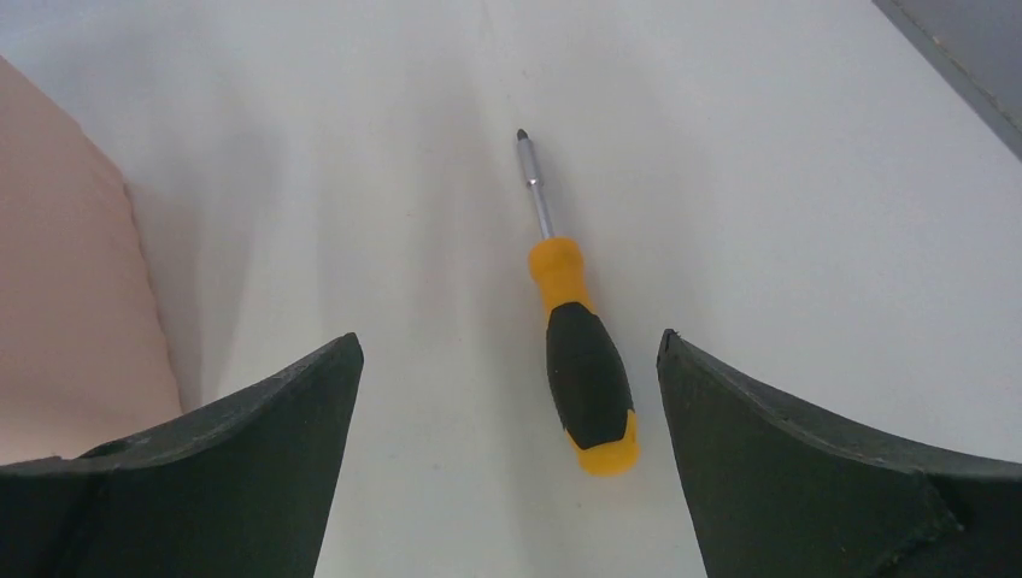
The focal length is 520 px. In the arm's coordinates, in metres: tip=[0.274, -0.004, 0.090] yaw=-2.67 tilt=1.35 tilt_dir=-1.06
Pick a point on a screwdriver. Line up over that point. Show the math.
Screwdriver: pixel (577, 342)
Spot straight below the gripper: (549, 411)
Error right in the picture ≈ 0.015 m
Error up in the picture ≈ 0.019 m
Picture right, in the arm's axes = (cos(yaw), sin(yaw)) = (cos(-2.67), sin(-2.67)) = (-0.891, -0.454)
Picture up, in the arm's axes = (-sin(yaw), cos(yaw)) = (0.454, -0.891)
Move = error right × picture right + error up × picture up = 0.015 × (-0.891, -0.454) + 0.019 × (0.454, -0.891) = (-0.005, -0.024) m
New position = tip + move = (0.274, -0.004) + (-0.005, -0.024) = (0.269, -0.028) m
Distance to move = √((-0.005)² + (-0.024)²) = 0.025 m
Lined up before the move (within 0.02 m)? 0.025 ≥ 0.02, so no
